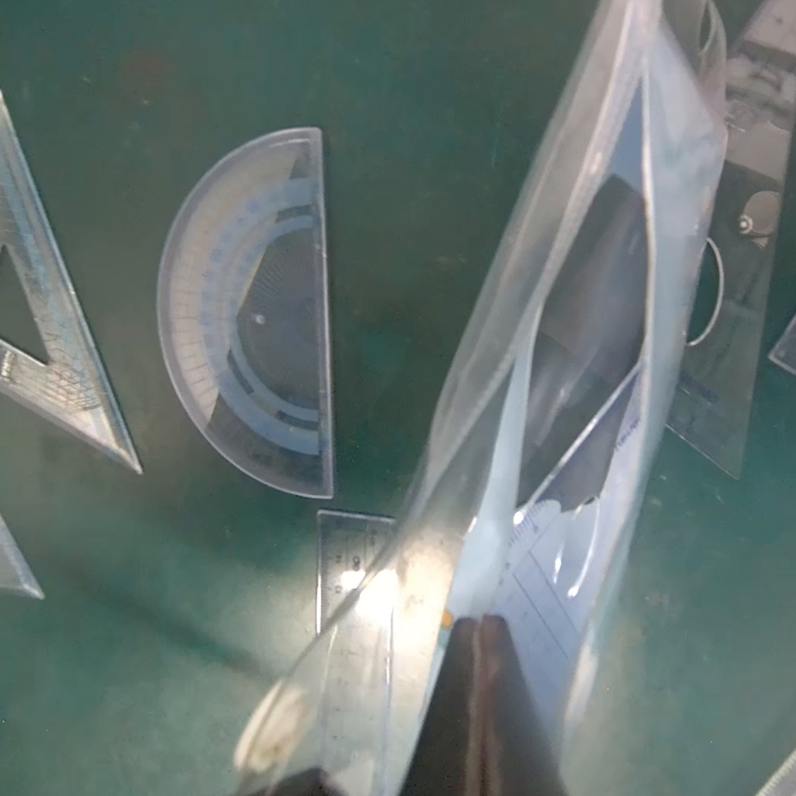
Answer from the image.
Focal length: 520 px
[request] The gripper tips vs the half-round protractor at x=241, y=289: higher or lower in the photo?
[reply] lower
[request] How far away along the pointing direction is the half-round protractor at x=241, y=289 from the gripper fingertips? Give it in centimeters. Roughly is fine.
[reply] 9 centimeters
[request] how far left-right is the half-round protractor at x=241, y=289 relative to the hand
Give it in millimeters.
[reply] left 75 millimeters
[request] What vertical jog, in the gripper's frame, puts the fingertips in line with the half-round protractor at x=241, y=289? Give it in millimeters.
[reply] up 32 millimeters
